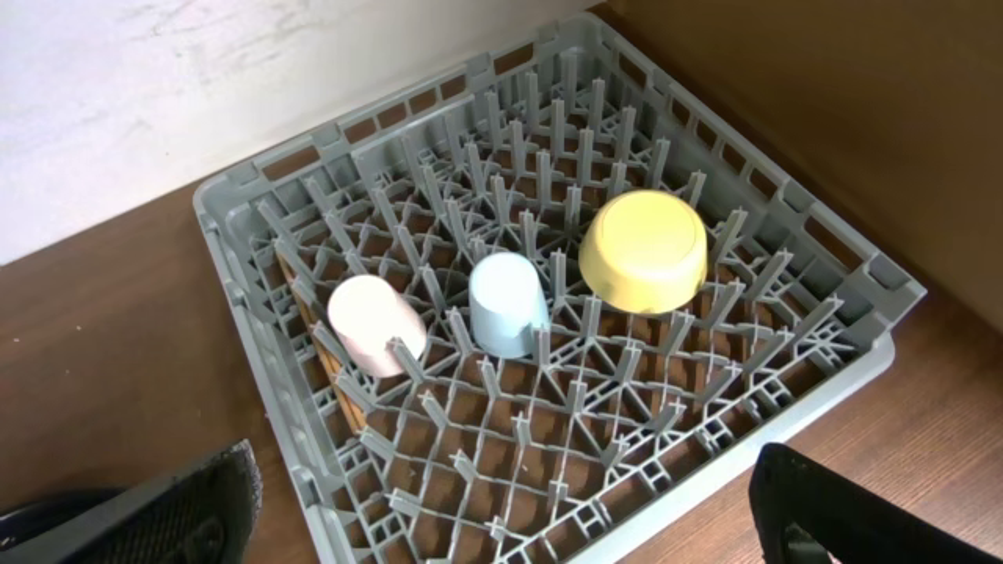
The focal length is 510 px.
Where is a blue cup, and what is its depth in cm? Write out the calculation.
Location: (506, 290)
Endpoints: (470, 312), (544, 298)
Span in pixels = √((544 - 470)² + (312 - 298)²) = 75 px
Actual span ≈ 6.4 cm
Depth = focal length · actual span / span in pixels = 510 · 6.4 / 75 = 43.5 cm
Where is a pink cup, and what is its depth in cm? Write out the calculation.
Location: (370, 314)
Endpoints: (347, 348), (403, 301)
Span in pixels = √((403 - 347)² + (348 - 301)²) = 73 px
Actual span ≈ 6.1 cm
Depth = focal length · actual span / span in pixels = 510 · 6.1 / 73 = 42.6 cm
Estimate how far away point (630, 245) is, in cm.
44.0
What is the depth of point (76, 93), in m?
0.524
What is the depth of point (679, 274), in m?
0.429
